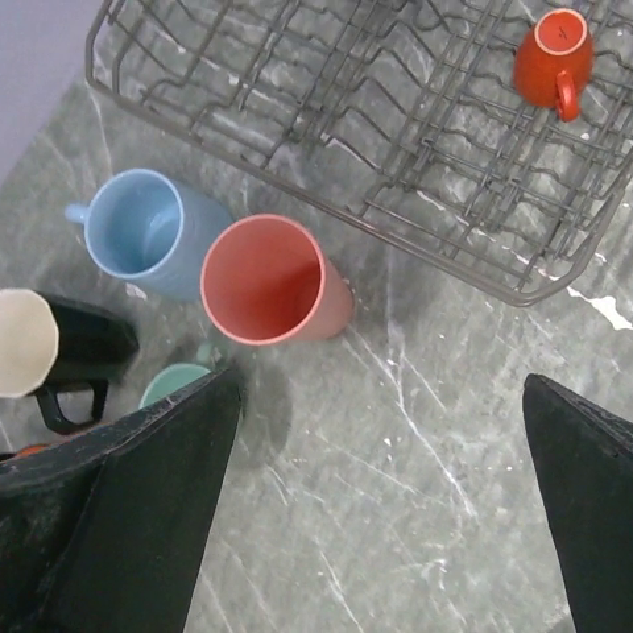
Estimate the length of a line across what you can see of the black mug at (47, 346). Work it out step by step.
True span ≈ 8.2 cm
Edges: (21, 396), (72, 300)
Apparent span = sqrt((72 - 21)^2 + (396 - 300)^2) = 109 px
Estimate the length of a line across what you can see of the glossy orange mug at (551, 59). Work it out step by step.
True span ≈ 5.8 cm
Edges: (519, 50), (589, 71)
Apparent span = sqrt((589 - 519)^2 + (71 - 50)^2) = 73 px
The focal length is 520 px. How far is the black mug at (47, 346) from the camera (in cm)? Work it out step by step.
Distance from the camera = focal length * true span / apparent span = 520 * 8.2 / 109 = 39.1 cm
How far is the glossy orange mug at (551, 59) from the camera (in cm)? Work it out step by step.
Distance from the camera = focal length * true span / apparent span = 520 * 5.8 / 73 = 41.3 cm
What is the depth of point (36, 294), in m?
0.39
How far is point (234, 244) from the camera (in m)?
0.36
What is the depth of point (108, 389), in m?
0.49
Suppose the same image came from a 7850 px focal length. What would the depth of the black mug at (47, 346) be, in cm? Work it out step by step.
Distance from the camera = focal length * true span / apparent span = 7850 * 8.2 / 109 = 590.6 cm
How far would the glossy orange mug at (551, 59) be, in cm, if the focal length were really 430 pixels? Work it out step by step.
Distance from the camera = focal length * true span / apparent span = 430 * 5.8 / 73 = 34.2 cm
